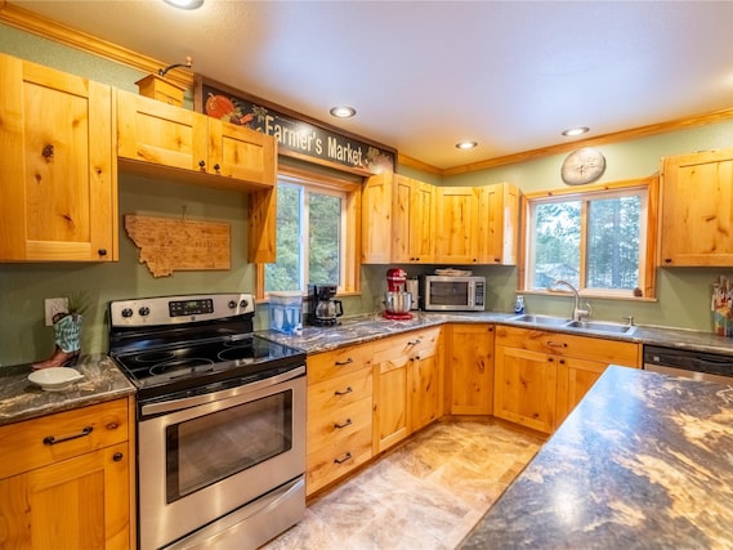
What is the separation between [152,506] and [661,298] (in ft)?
11.4

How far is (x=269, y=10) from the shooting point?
60.7 inches

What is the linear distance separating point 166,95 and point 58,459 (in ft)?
5.28

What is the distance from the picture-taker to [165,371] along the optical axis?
1.58 m

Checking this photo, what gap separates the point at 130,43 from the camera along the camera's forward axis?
1752 mm

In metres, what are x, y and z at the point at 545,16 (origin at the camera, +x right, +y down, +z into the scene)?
(0.75, -1.09, 1.60)

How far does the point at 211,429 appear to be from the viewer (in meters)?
1.58

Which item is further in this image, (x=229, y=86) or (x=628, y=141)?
(x=628, y=141)

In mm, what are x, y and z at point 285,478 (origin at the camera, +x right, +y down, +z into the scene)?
(-417, 1039, 1868)

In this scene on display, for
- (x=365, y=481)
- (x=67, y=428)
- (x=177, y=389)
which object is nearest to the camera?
(x=67, y=428)

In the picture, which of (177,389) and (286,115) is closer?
(177,389)

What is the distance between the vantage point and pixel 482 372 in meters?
3.17

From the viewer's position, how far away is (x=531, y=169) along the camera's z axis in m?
3.54

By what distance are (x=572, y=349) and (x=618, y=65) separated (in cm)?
181

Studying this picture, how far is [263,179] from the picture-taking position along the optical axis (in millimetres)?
2096

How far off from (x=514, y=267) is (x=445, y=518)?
2.38 m

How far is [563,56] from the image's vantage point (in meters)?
1.91

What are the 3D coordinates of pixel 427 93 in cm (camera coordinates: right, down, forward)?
(37, -113, 231)

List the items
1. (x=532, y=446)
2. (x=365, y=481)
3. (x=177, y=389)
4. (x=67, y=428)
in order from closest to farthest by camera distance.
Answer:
1. (x=67, y=428)
2. (x=177, y=389)
3. (x=365, y=481)
4. (x=532, y=446)

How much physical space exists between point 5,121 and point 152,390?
1131mm

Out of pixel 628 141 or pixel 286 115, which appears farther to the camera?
pixel 628 141

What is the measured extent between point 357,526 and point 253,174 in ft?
6.51

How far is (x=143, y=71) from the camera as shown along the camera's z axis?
74.9 inches
